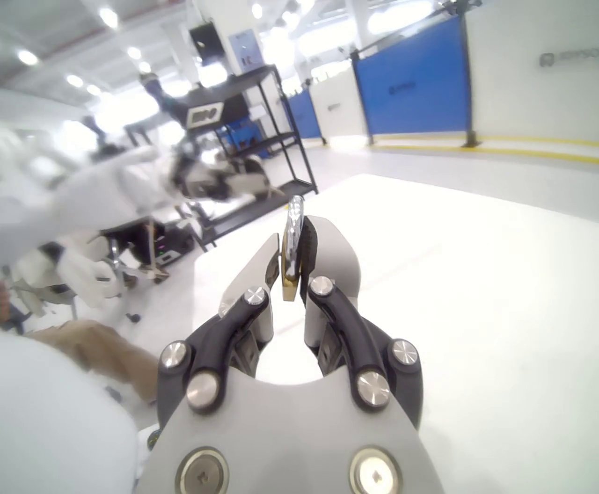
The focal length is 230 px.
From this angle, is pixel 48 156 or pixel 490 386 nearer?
pixel 490 386

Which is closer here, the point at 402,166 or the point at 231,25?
the point at 402,166

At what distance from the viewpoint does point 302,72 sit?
14.876 feet

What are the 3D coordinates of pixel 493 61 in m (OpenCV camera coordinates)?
(1.498, -1.310, 1.537)

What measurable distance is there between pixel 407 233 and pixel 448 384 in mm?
260

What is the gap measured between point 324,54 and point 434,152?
12.390ft

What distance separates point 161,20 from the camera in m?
3.36

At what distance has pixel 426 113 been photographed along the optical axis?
2.29 meters

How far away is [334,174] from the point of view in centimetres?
278.2

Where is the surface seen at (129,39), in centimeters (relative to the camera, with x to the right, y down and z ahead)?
(-275.2, -327.6, 346.1)

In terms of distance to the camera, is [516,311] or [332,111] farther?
[332,111]

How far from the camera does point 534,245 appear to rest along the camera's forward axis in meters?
0.28

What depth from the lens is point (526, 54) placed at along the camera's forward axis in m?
1.33

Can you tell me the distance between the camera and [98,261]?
1401 mm

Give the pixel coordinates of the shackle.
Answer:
[295,213]

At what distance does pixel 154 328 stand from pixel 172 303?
203mm

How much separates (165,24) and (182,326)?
15.661 ft

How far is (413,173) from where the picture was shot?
78.85 inches
